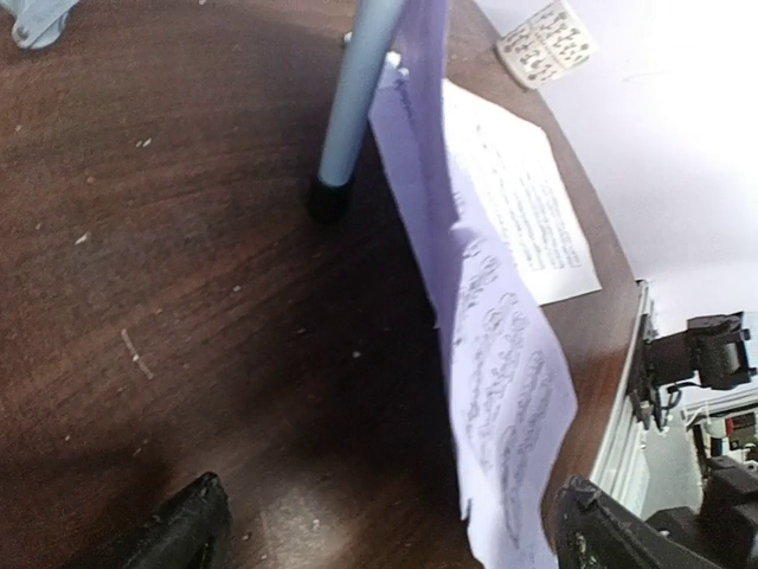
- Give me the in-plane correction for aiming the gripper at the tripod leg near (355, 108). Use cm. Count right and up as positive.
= [-1.3, +9.3]
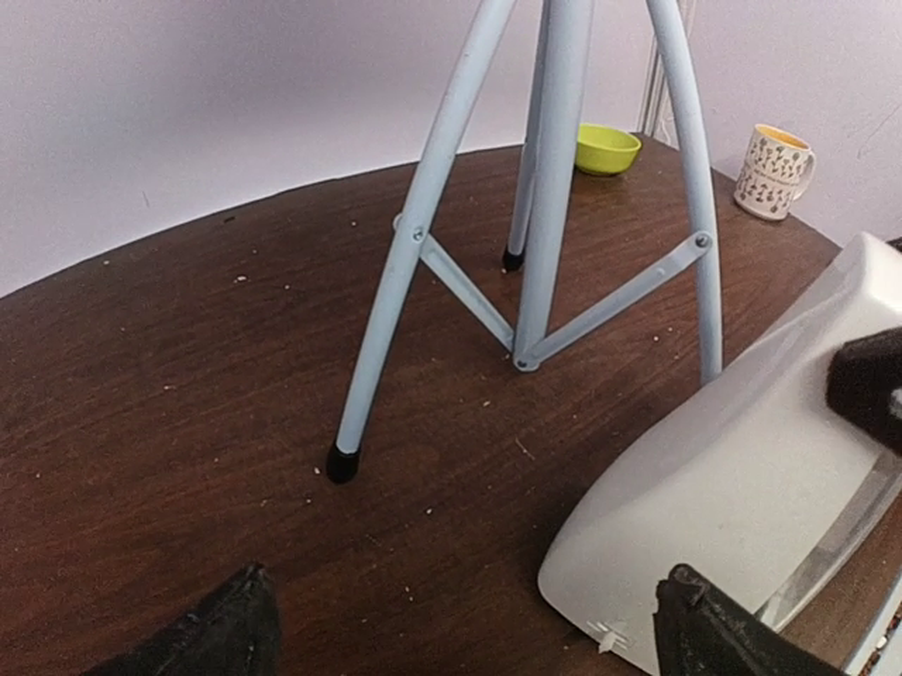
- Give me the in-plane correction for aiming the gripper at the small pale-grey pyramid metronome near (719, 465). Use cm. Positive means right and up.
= [+7.2, +0.8]
